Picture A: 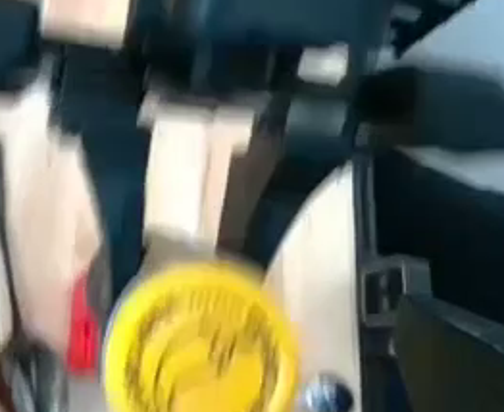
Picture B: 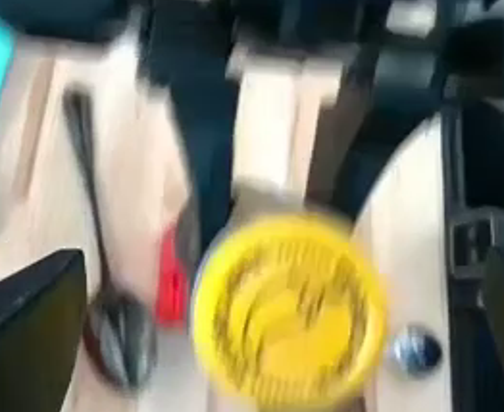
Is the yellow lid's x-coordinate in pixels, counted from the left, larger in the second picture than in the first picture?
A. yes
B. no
A.
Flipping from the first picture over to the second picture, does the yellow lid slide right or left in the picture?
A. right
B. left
A.
